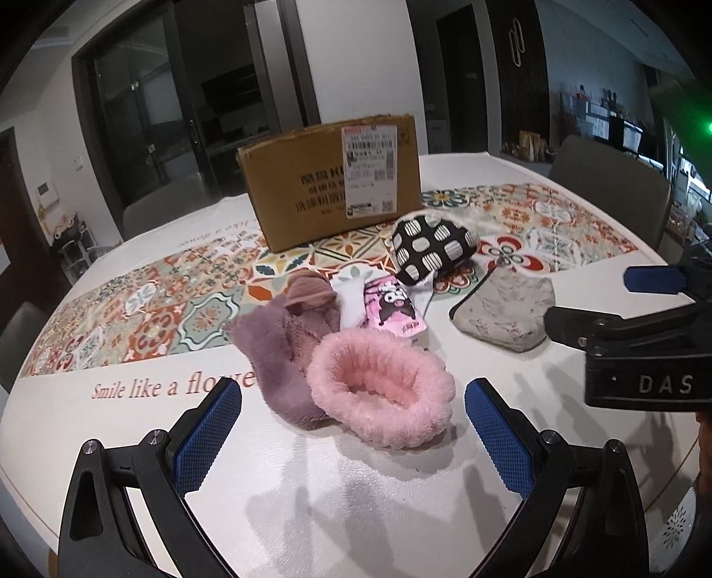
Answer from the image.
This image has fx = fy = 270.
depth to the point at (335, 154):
30cm.
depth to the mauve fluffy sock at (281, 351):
19cm.
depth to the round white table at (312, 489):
14cm.
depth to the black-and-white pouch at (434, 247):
25cm.
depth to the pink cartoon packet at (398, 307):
20cm.
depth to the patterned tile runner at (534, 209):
37cm.
